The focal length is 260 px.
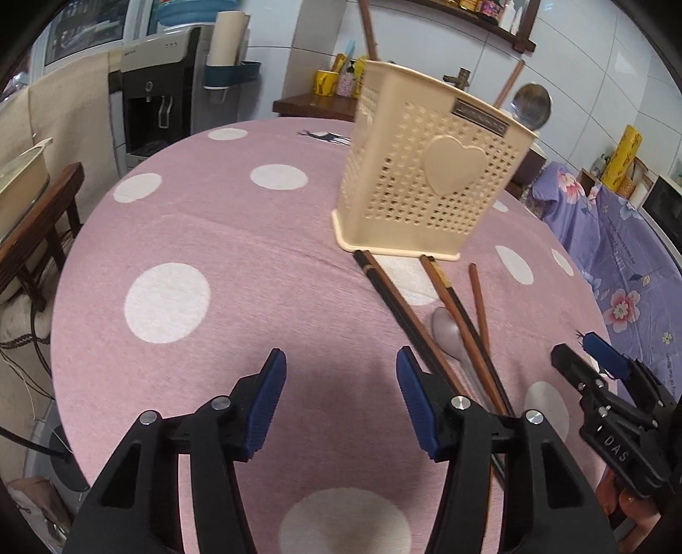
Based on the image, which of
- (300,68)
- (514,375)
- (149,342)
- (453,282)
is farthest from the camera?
(300,68)

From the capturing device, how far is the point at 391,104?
13.0 centimetres

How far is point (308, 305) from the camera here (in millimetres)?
180

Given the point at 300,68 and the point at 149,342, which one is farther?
the point at 300,68

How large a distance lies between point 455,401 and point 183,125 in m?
0.797

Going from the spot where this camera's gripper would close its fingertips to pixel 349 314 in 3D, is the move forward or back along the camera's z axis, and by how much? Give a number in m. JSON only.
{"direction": "forward", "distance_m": 0.052}

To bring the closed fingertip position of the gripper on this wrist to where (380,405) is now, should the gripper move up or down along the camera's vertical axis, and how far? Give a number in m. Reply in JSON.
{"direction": "down", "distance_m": 0.036}

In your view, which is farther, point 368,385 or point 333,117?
point 333,117

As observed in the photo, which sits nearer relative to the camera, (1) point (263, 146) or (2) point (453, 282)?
(2) point (453, 282)

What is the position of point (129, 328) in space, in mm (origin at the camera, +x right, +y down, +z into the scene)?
(-143, 29, 131)

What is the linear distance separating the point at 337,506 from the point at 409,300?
0.157m

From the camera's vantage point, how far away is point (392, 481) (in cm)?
11.3

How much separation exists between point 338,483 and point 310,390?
0.057 m

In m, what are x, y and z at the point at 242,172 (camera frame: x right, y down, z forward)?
(-0.121, -0.139, 0.282)

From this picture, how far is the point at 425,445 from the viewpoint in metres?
0.070

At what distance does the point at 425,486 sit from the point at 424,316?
125 millimetres

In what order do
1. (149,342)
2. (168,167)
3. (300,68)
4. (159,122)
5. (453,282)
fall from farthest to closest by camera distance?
(300,68) > (159,122) > (168,167) > (453,282) > (149,342)

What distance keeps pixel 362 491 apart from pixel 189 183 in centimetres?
32.6

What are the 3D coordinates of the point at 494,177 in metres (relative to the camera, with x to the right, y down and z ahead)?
(0.127, -0.091, 0.177)

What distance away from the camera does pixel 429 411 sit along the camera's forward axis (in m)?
0.074

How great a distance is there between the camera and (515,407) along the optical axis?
156 mm

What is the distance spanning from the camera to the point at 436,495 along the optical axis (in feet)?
0.356

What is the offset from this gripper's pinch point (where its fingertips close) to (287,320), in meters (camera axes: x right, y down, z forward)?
(-0.035, -0.012, 0.038)

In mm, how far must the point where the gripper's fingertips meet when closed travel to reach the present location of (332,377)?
28

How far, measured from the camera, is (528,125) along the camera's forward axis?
0.149 metres

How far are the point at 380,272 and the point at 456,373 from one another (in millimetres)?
98

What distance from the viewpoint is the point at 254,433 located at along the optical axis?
0.212 ft
